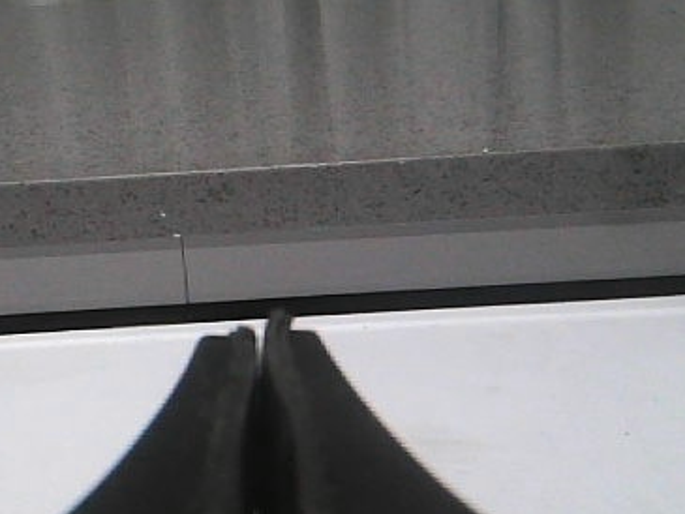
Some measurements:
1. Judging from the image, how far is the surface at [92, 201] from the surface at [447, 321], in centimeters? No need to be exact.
approx 21 cm
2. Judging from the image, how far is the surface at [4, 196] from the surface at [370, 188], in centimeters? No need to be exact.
approx 20 cm
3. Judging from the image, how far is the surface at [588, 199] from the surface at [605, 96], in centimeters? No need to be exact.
approx 11 cm
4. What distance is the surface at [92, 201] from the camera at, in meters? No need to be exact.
I'd say 0.50 m.
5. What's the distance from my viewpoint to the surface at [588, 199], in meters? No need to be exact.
Looks like 0.53 m.
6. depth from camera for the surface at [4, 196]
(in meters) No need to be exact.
I'd estimate 0.50 m.
